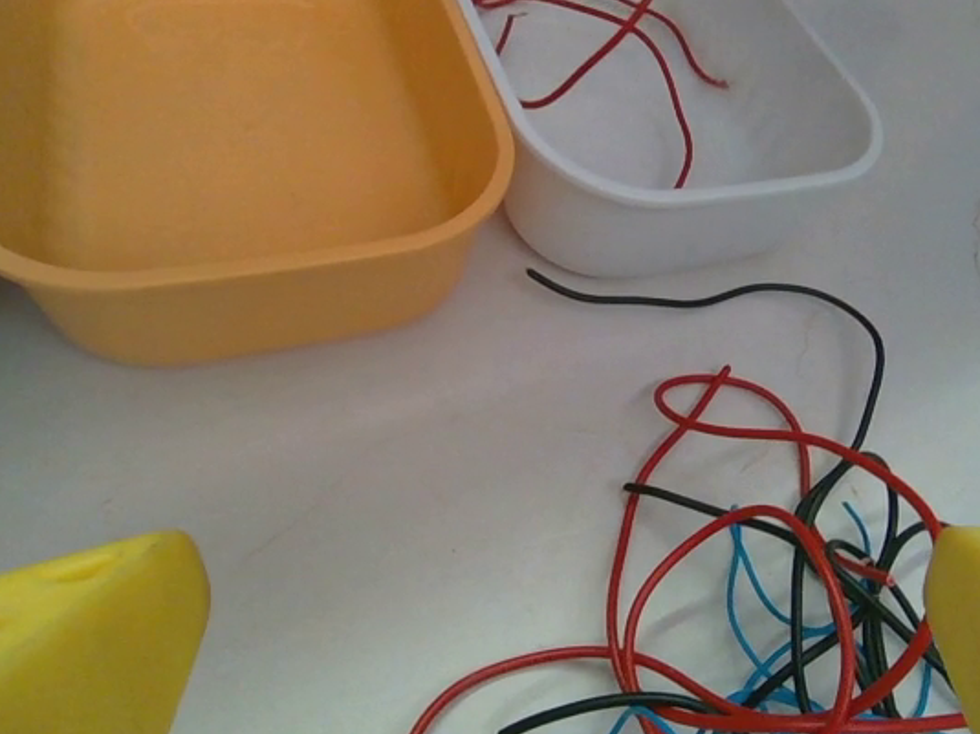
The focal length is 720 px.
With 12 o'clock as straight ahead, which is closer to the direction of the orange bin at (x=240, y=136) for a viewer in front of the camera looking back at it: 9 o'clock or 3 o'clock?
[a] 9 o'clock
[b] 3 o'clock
b
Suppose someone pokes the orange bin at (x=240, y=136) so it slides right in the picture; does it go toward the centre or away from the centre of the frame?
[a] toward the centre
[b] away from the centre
a
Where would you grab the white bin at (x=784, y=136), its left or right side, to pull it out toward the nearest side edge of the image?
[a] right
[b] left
a
